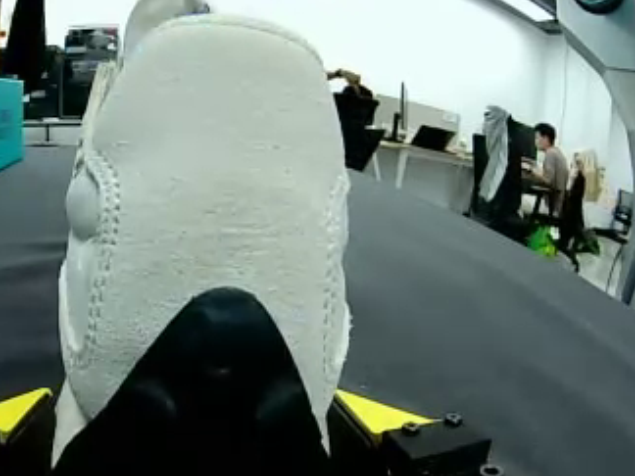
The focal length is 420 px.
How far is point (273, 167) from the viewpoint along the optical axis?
66 mm

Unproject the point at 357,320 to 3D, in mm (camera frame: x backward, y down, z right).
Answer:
(-227, 45, 23)

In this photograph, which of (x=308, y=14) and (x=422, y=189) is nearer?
(x=308, y=14)

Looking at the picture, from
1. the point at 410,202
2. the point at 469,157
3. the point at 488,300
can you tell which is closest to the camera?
the point at 488,300

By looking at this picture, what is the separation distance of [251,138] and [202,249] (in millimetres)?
20

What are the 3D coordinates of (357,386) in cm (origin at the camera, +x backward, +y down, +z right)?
(-16.8, 6.2, 2.0)

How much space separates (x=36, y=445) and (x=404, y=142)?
3.478 m

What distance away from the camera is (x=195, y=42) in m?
0.064

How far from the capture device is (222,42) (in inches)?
2.53

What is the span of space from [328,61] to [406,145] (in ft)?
3.132

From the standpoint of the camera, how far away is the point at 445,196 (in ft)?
13.457

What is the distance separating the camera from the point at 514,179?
2642 mm

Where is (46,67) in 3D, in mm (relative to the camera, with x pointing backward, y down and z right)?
(-2021, -1109, -1621)

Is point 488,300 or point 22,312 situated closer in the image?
point 22,312

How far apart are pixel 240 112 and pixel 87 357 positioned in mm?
51

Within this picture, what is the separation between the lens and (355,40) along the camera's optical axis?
3.304m

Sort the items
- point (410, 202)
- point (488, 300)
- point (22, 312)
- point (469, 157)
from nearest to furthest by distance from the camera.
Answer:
1. point (22, 312)
2. point (488, 300)
3. point (410, 202)
4. point (469, 157)

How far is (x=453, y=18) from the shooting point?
360.1 centimetres

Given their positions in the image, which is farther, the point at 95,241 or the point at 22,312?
the point at 22,312

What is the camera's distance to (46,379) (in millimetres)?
125

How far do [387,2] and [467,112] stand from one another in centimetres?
135.2

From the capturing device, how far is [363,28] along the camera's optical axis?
330.1cm

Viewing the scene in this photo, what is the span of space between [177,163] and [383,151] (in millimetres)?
3359
